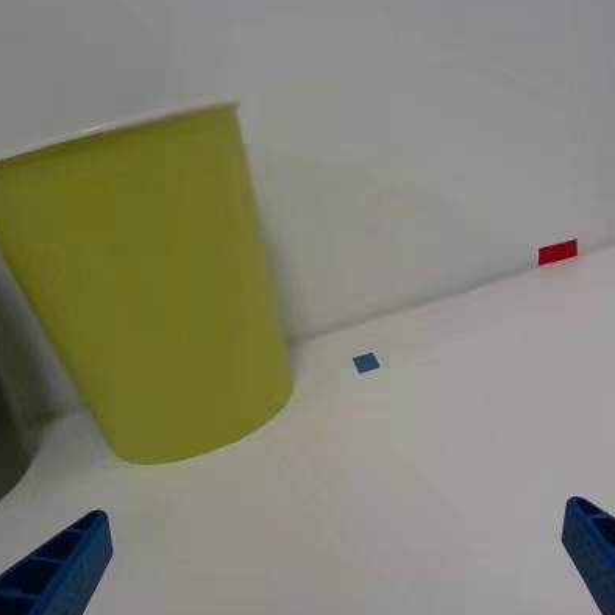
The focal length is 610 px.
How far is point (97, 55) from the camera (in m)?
0.496
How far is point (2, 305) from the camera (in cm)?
54.8
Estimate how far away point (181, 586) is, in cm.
32.0
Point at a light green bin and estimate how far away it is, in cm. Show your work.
Pixel: (144, 281)
Edges: (96, 131), (169, 462)
Size in the image = sqrt((169 - 96)^2 + (462 - 131)^2) = 339 px
Physical size ≈ 23.2 cm
Depth = focal length * physical size / size in the image = 610 * 23.2 / 339 = 41.7 cm
